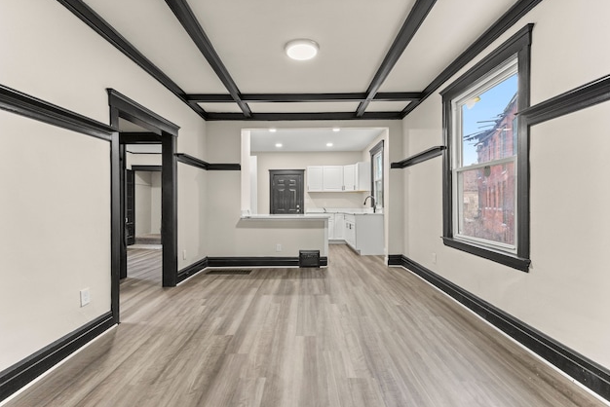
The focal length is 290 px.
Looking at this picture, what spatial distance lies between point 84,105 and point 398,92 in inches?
138

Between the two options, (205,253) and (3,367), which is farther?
(205,253)

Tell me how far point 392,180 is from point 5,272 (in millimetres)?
4531

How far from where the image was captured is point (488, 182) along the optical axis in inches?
110

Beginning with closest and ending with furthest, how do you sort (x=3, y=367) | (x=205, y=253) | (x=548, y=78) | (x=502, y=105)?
(x=3, y=367) < (x=548, y=78) < (x=502, y=105) < (x=205, y=253)

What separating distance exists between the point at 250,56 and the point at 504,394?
3.35 m

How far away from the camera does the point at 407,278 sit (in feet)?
13.4

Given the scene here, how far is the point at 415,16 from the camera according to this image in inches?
87.5

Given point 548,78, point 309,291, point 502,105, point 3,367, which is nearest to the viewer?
point 3,367

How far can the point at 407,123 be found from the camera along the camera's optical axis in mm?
4606

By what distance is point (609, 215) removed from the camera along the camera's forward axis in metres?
1.59

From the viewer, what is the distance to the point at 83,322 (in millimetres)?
2190

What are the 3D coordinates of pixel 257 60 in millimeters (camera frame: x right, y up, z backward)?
(-498, 1505, -3086)

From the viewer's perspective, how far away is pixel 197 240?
449cm

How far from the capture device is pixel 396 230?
15.9ft

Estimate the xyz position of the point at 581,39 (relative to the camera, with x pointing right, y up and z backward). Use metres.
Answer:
(1.63, 0.97, -1.74)

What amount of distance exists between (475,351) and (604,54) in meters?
1.98

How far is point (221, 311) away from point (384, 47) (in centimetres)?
303

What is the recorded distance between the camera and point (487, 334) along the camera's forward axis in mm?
2365

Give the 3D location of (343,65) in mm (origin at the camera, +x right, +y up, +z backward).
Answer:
(418, 1499, -3189)

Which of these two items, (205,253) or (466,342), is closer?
(466,342)

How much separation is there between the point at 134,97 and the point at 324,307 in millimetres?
2820
